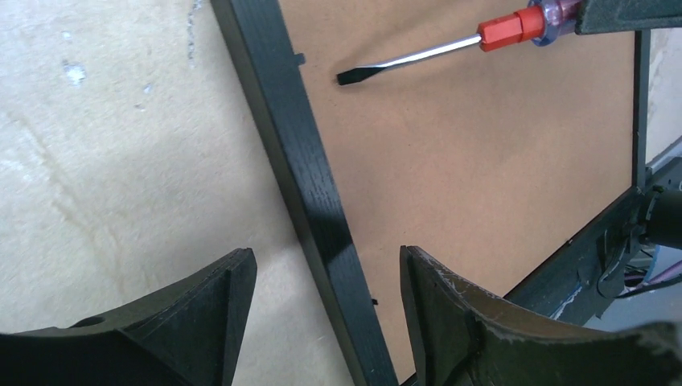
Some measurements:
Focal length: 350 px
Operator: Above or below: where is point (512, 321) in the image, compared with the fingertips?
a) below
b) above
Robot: a
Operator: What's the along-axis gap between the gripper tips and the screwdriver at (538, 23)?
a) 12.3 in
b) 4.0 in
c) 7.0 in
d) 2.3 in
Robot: d
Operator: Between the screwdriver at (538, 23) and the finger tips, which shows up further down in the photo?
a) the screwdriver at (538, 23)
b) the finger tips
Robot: b
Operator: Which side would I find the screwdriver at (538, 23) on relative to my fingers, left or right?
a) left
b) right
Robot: b
